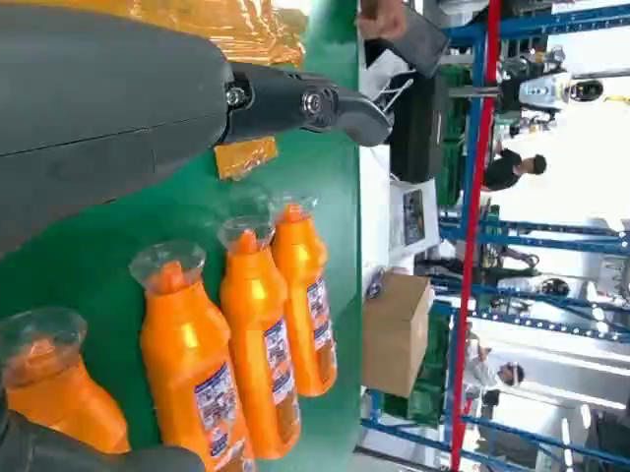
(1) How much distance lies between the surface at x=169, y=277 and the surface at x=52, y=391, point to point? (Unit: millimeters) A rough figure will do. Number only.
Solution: 120
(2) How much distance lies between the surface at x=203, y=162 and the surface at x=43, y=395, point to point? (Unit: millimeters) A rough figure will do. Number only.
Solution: 264
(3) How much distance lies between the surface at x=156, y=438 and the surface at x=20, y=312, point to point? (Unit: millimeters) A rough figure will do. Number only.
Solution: 196
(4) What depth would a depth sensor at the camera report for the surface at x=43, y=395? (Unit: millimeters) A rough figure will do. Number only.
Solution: 234
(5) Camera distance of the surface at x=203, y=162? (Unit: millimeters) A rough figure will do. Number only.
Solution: 431
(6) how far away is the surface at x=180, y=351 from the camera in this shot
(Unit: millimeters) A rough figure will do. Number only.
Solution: 340
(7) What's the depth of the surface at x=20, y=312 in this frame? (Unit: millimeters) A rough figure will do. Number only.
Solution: 269
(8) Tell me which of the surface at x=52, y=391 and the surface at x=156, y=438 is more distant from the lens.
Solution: surface at x=156, y=438
